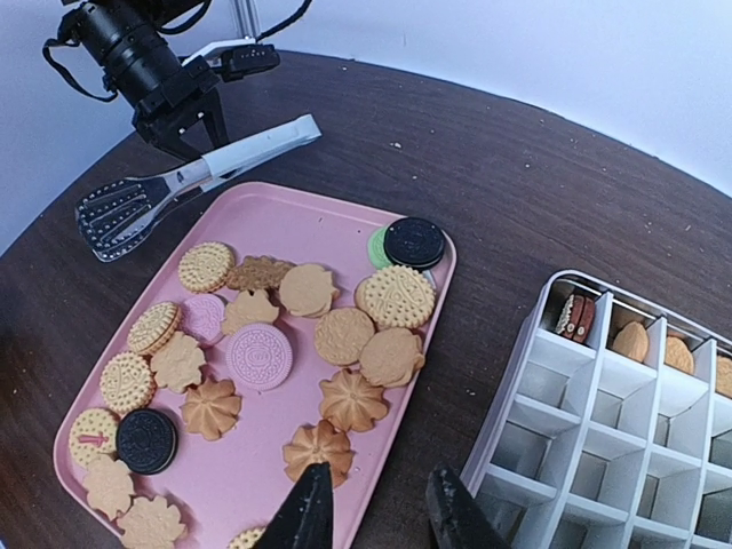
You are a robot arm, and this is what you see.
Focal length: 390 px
Operator: What's the distance to the surface at (651, 474) from the camera position, in centimeters? No need to be exact.
Robot: 17
Operator: Depth estimate for the surface at (484, 407), please. In centimeters, please. No need to be exact.
Robot: 23
Operator: Give me the range from the camera to the surface at (319, 294). In centimeters, please. No need to be exact.
Robot: 27
